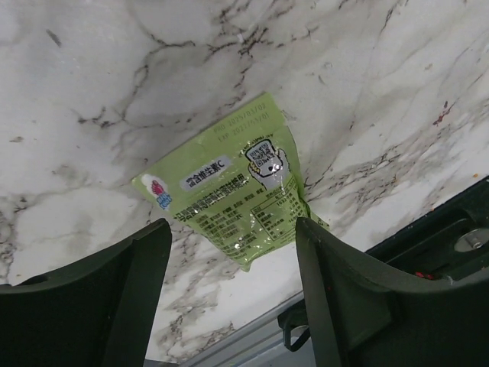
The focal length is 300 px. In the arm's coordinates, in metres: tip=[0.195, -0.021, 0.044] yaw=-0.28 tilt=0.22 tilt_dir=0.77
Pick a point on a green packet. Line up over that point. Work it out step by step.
Green packet: pixel (230, 183)
Where the gripper would land: (229, 199)
Offset right in the picture: about 0.001 m
Offset up in the picture: about 0.008 m
Picture right, in the arm's axes = (cos(yaw), sin(yaw)) = (cos(-0.28), sin(-0.28)) = (0.961, -0.276)
Picture up, in the arm's axes = (-sin(yaw), cos(yaw)) = (0.276, 0.961)
Move = offset right * picture right + offset up * picture up = 0.001 * (0.961, -0.276) + 0.008 * (0.276, 0.961) = (0.003, 0.007) m
New position = tip + move = (0.195, -0.021) + (0.003, 0.007) = (0.198, -0.014) m
Length of the move = sqrt(0.003^2 + 0.007^2) = 0.008 m
Lined up already (within 0.02 m)? 0.008 < 0.02, so yes
